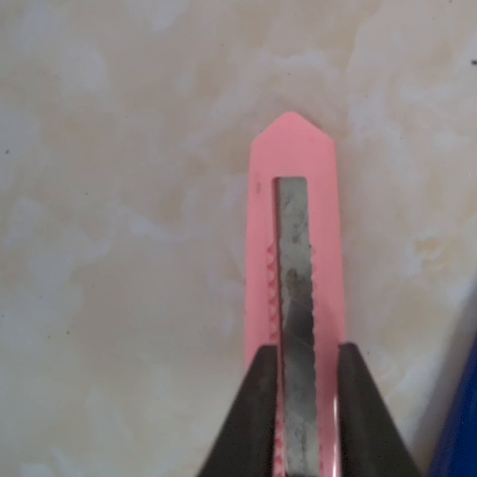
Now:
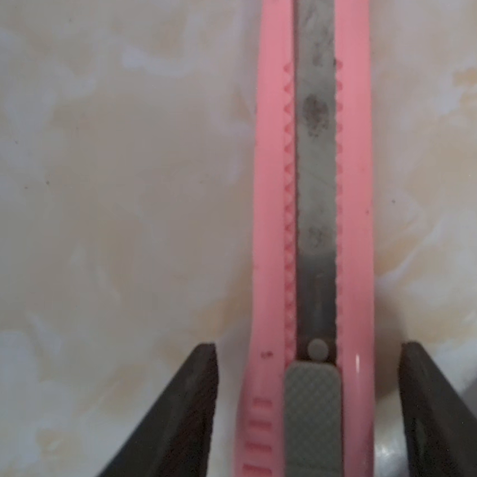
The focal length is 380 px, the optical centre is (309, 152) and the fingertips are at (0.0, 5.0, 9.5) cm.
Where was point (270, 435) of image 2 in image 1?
out of view
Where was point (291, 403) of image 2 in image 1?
out of view
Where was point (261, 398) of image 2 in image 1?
out of view
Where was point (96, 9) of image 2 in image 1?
[108, 184]
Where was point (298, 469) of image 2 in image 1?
out of view
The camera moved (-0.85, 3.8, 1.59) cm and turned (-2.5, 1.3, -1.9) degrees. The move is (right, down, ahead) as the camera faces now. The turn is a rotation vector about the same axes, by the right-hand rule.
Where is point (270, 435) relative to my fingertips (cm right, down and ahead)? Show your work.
In image 1: out of view, so can't triangulate
Depth ~ 8.8 cm
Right of the camera ~ -0.9 cm
Down from the camera ~ 6.1 cm
From the fingertips = (right, down, depth) - fingertips = (-0.9, 6.1, 8.8) - (0.0, 5.0, 9.5) = (-0.9, 1.1, -0.7) cm
Between the fingers? yes
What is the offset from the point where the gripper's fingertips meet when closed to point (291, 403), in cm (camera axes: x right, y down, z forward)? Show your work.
In image 1: out of view, so can't triangulate
Depth ~ 8.6 cm
Right of the camera ~ -0.4 cm
Down from the camera ~ 5.3 cm
From the fingertips = (right, down, depth) - fingertips = (-0.4, 5.3, 8.6) - (0.0, 5.0, 9.5) = (-0.4, 0.3, -0.9) cm
Between the fingers? yes
